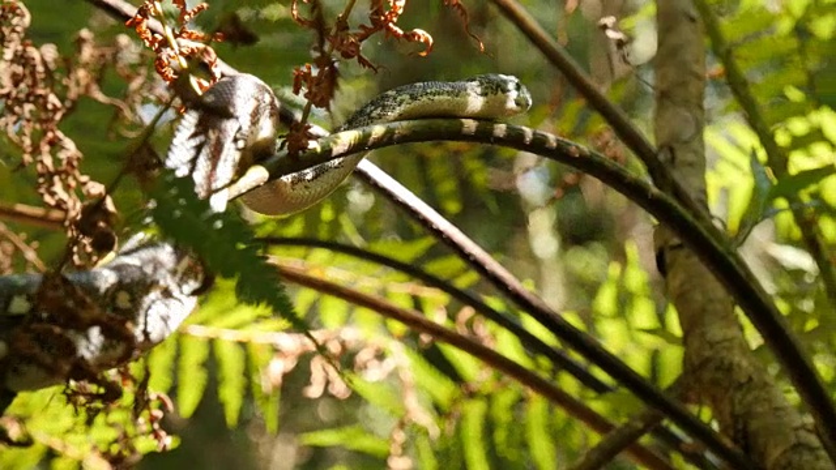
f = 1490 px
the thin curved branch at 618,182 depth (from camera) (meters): 1.165
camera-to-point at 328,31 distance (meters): 1.047
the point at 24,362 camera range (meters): 1.000
